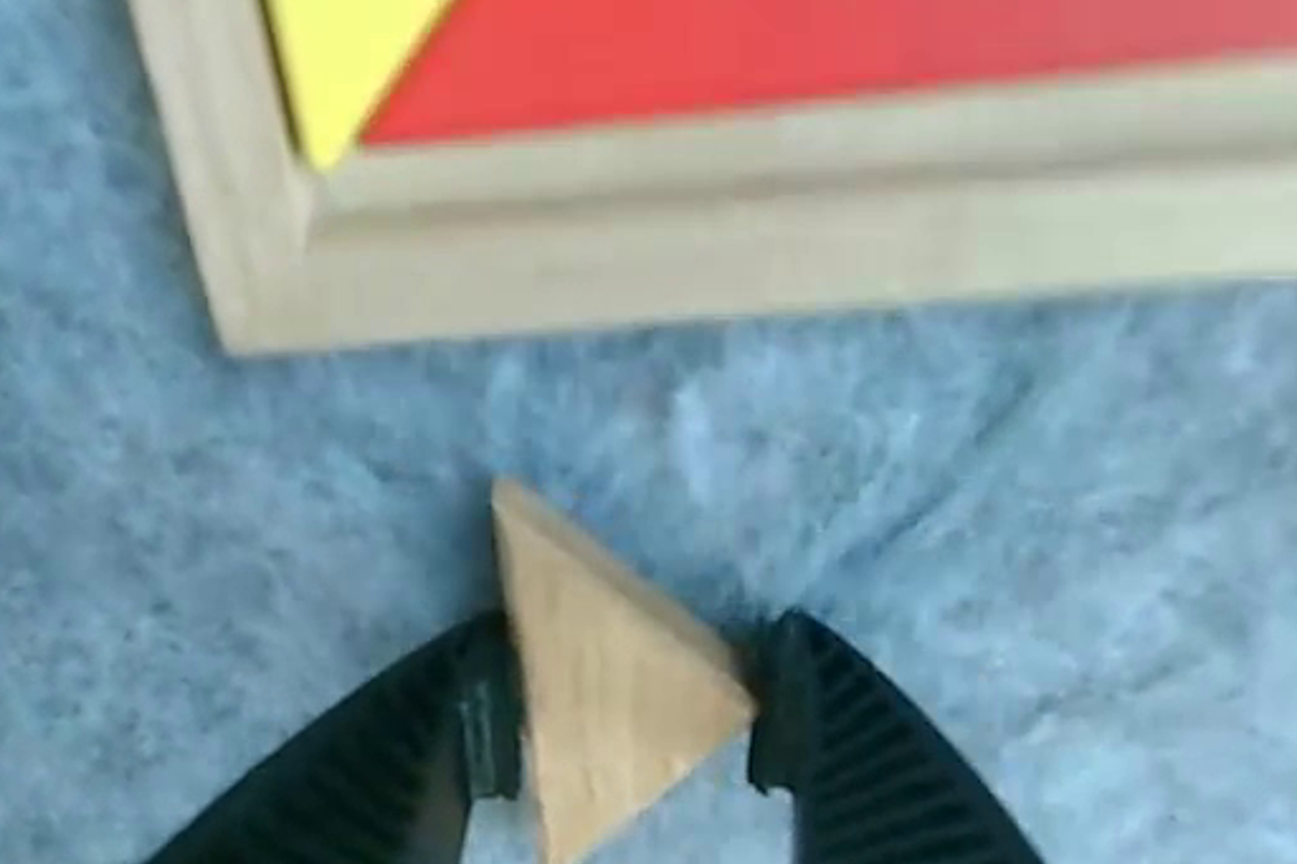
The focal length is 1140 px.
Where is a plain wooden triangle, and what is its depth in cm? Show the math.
Pixel: (637, 692)
Edges: (525, 678), (728, 650)
Apparent size = √((728 - 525)² + (678 - 650)²) = 205 px
True size ≈ 2.0 cm
Distance from the camera = focal length · true size / apparent size = 1140 · 2.0 / 205 = 11.1 cm
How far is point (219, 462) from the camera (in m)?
0.110
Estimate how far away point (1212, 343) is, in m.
0.099
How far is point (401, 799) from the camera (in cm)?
9.3
